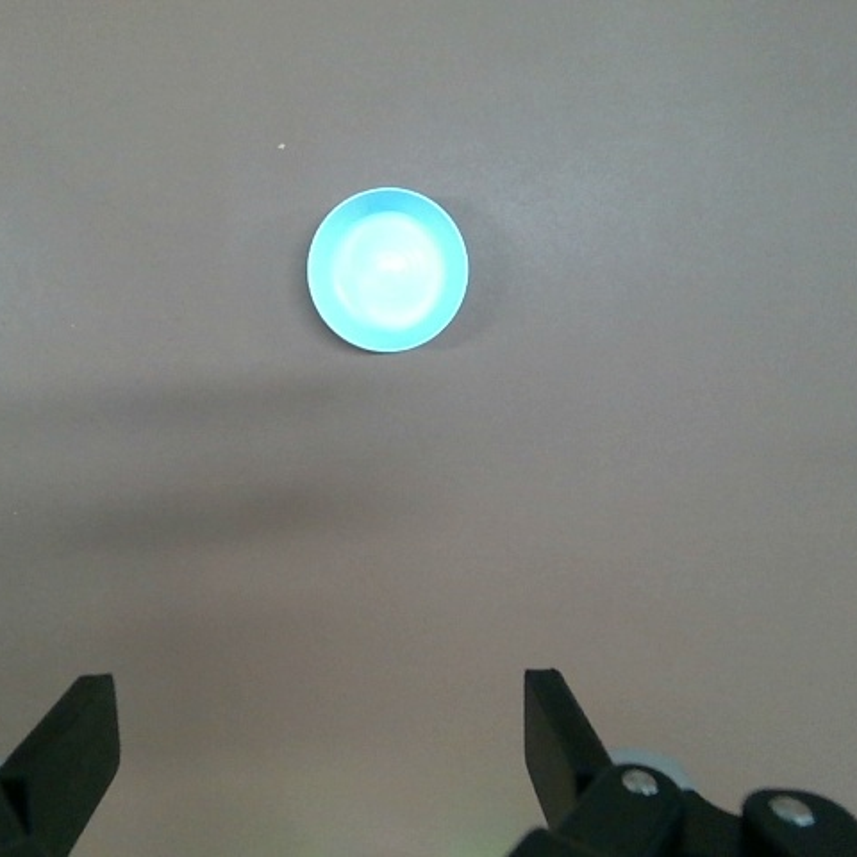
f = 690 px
For my lab report, what is the width of the blue bowl?

12.3 cm.

Let me know the depth of the blue bowl.

54.9 cm.

